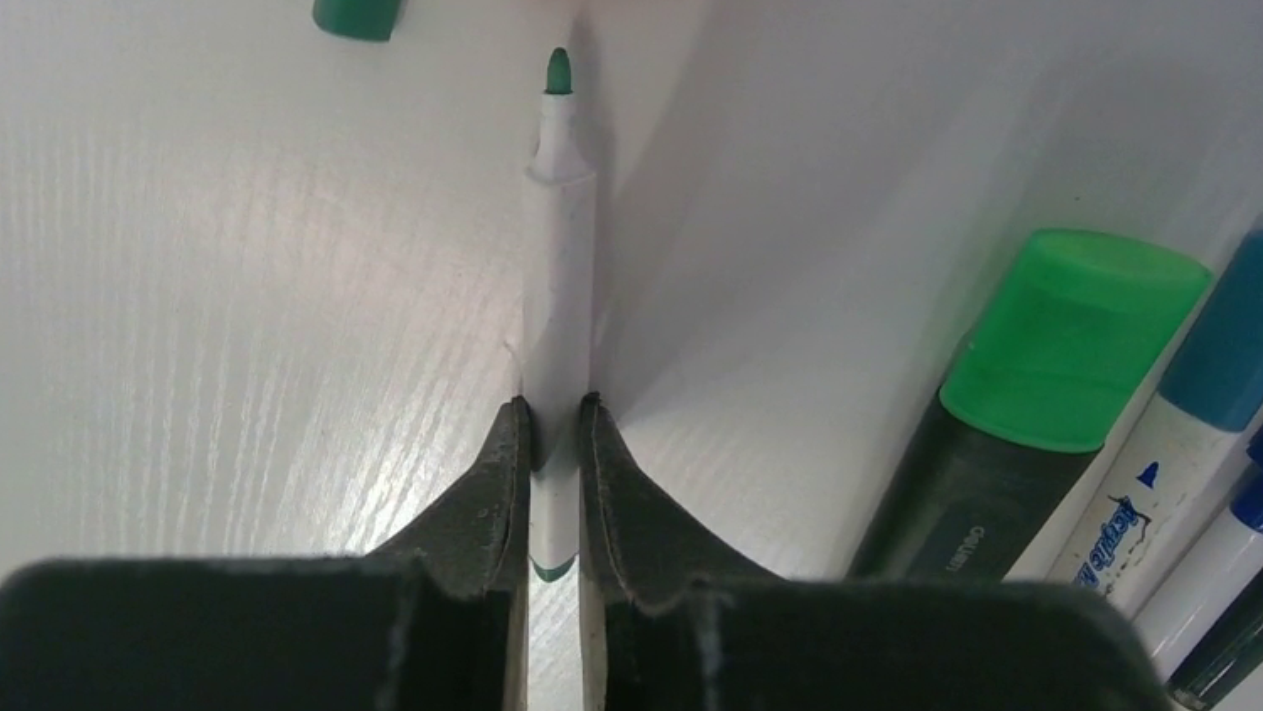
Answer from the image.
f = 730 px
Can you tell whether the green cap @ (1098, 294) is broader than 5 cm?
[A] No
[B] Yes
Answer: A
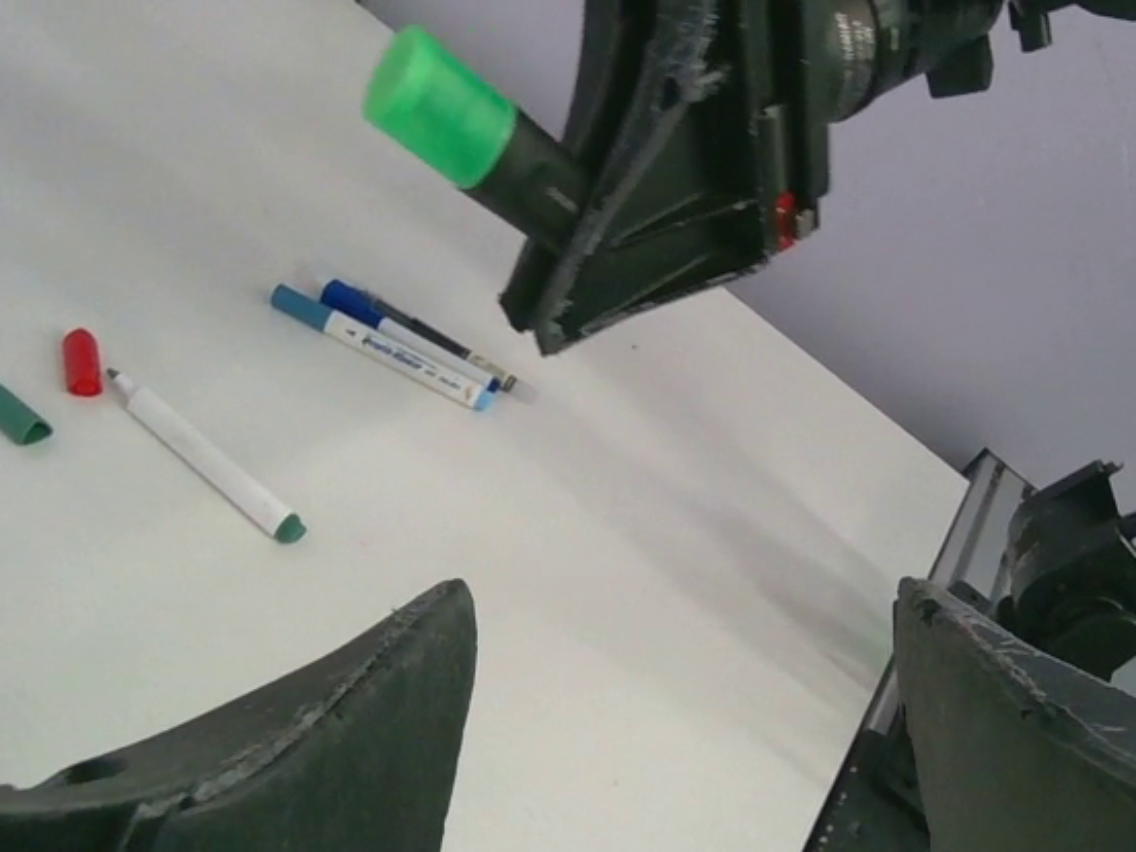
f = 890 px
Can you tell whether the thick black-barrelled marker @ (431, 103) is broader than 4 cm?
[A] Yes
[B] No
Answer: B
